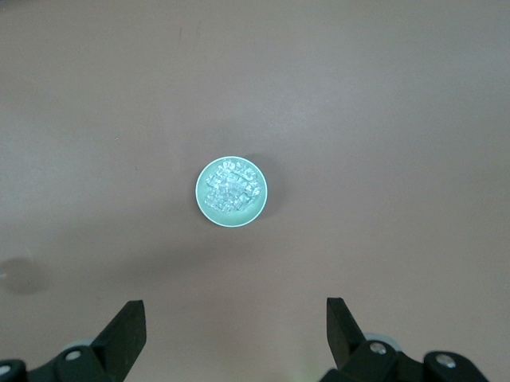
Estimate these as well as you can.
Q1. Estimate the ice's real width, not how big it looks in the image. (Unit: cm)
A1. roughly 10.0 centimeters

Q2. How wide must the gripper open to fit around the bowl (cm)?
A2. roughly 13.5 centimeters

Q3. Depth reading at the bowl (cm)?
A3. roughly 58.4 centimeters

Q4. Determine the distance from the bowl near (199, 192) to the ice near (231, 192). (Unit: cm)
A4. roughly 6.2 centimeters

